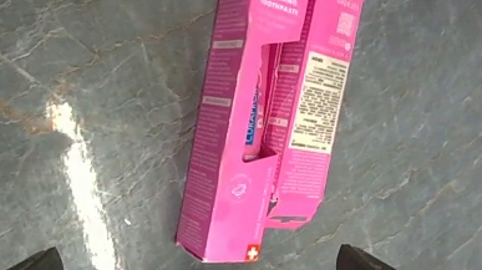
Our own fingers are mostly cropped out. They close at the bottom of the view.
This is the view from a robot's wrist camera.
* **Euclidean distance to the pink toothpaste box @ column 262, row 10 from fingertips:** 15.1 centimetres
